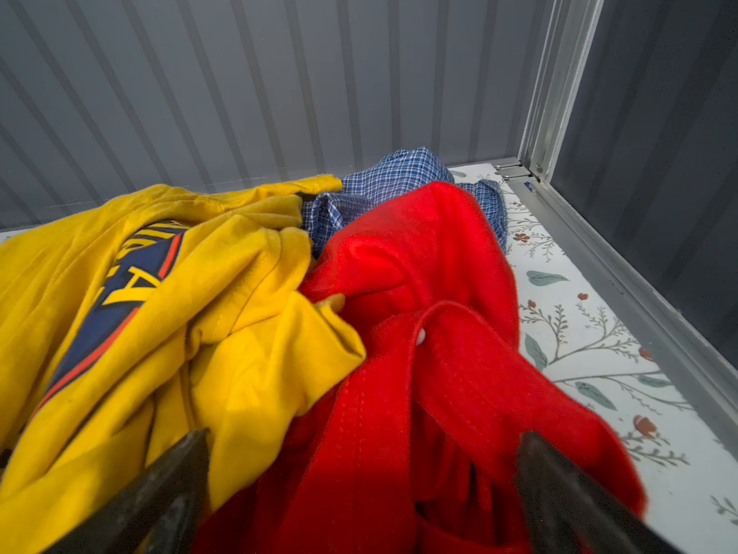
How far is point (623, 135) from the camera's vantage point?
321 mm

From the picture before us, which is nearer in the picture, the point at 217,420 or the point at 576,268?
the point at 217,420

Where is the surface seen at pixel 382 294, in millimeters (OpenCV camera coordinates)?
(6, 8, 146)

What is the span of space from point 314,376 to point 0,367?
4.45 inches

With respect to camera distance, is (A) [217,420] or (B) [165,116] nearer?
(A) [217,420]

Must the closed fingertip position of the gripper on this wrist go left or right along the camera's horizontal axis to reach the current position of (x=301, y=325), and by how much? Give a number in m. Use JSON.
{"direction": "left", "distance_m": 0.021}

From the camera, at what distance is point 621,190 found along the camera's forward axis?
1.098 ft

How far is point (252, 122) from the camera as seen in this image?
0.408 metres

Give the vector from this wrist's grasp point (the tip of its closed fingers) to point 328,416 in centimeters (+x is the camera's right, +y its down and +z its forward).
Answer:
(-1.4, 0.3, 2.7)

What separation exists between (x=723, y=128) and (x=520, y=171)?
0.216 meters

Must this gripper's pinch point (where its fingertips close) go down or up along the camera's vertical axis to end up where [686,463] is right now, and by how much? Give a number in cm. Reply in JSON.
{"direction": "down", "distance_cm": 4.7}

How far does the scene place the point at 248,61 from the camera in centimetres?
36.4

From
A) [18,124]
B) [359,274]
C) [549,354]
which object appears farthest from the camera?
[18,124]

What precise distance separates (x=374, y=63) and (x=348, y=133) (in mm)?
86

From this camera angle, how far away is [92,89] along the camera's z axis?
368 mm

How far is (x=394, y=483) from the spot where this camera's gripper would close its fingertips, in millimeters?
17

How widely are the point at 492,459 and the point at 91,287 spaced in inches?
7.00

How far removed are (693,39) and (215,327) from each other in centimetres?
39.2

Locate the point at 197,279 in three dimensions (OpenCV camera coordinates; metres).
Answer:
(-0.063, 0.001, 0.114)

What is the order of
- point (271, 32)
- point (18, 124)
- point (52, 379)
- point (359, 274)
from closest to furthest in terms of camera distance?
point (52, 379)
point (359, 274)
point (271, 32)
point (18, 124)

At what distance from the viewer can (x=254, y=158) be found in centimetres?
44.1

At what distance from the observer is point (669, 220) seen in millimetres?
288

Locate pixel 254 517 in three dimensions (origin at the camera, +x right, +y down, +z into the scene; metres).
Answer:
(-0.039, 0.076, 0.106)

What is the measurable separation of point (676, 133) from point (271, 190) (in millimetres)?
347

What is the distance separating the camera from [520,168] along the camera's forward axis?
44.3cm

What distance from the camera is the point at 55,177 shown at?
434 millimetres
